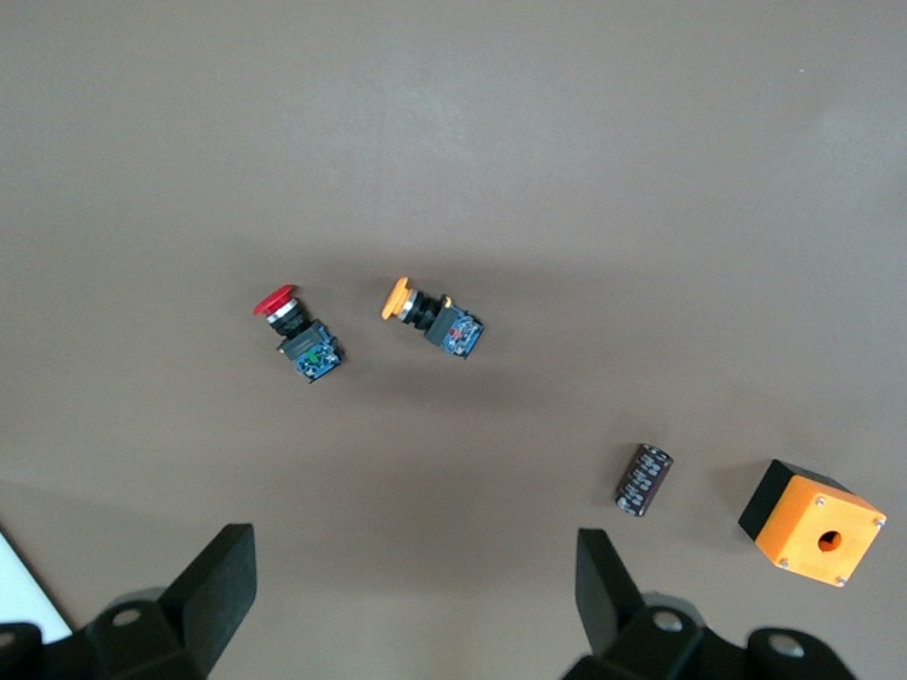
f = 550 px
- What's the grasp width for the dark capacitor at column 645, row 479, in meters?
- 0.032 m
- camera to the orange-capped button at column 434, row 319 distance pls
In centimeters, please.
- 44.9 cm
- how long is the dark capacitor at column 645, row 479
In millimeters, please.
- 65 mm
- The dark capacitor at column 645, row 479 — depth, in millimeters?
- 493 mm
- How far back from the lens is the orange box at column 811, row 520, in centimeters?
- 46.6 cm
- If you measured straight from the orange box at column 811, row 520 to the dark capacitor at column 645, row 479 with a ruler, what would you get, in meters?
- 0.140 m
